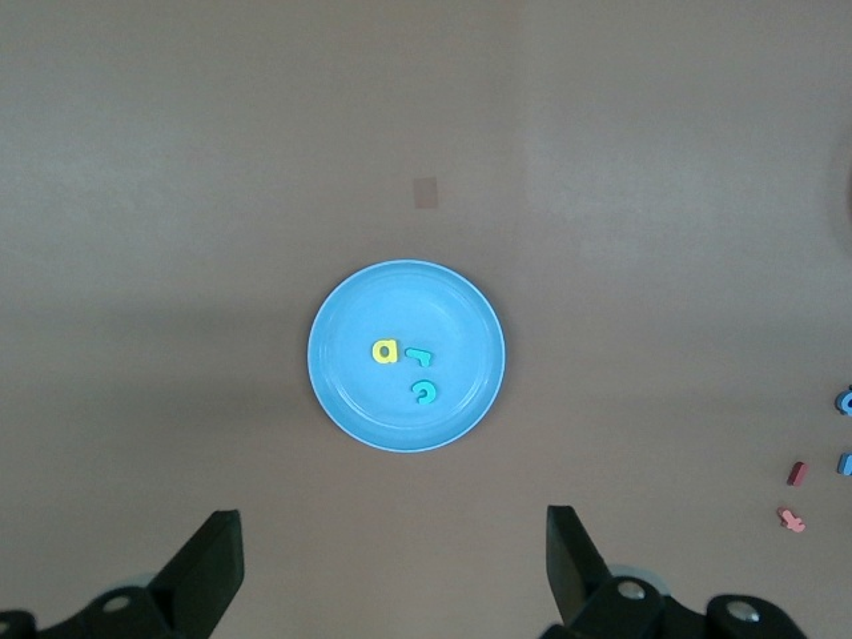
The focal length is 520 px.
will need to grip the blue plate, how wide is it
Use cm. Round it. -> 20 cm
